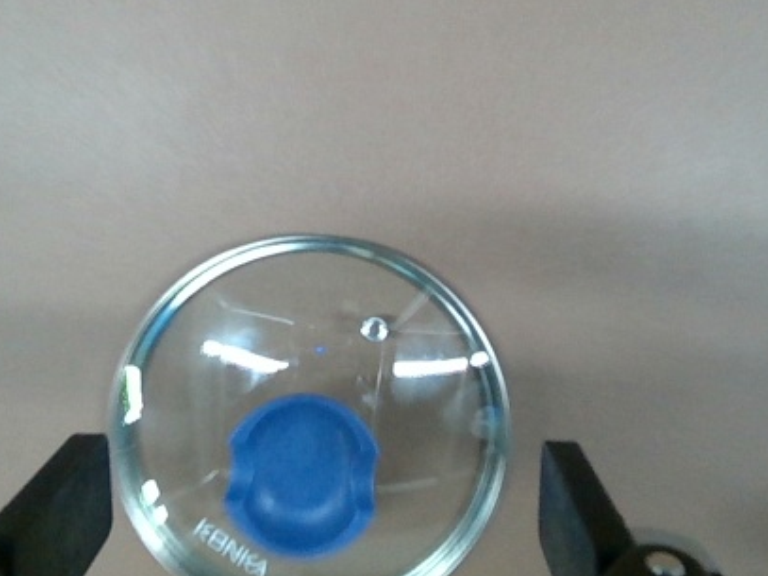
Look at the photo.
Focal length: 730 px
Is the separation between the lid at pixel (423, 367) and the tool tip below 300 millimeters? yes
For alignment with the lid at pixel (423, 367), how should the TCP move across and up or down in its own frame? 33 millimeters to the right and 23 millimeters down
